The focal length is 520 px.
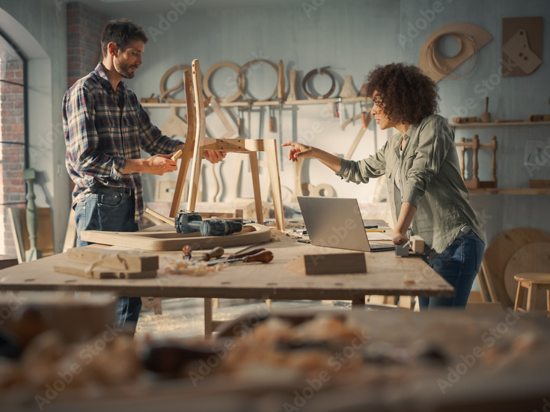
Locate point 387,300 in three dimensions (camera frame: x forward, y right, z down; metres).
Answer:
(4.57, 0.99, 0.83)

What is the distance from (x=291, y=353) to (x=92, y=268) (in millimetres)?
974

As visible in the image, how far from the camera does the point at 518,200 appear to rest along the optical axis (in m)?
4.57

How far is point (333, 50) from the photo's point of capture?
5233 millimetres

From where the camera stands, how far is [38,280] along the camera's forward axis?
1.50 m

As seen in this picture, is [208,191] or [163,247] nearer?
[163,247]

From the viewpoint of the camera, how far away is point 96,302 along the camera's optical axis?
35.3 inches

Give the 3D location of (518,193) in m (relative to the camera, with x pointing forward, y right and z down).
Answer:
(4.33, 2.02, -0.11)

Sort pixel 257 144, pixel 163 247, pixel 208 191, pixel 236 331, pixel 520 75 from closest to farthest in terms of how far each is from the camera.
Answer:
pixel 236 331 → pixel 163 247 → pixel 257 144 → pixel 520 75 → pixel 208 191

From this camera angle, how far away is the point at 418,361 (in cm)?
69

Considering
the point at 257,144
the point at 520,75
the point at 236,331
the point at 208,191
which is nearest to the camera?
the point at 236,331

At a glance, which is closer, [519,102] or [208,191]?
[519,102]

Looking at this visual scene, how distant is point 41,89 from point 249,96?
2.05 m

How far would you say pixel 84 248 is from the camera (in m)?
1.68

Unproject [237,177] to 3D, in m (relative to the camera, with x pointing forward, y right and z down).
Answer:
(5.33, -0.39, -0.29)

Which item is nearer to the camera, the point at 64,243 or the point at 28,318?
the point at 28,318

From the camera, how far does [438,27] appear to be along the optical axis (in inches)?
180

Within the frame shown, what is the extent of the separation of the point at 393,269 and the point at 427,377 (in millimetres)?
1084

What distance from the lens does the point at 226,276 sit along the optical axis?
155 centimetres

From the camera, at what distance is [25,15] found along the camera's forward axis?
4.57m

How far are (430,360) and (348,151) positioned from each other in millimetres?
4629

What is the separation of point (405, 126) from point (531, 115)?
8.18 ft

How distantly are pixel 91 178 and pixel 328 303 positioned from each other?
2808 millimetres
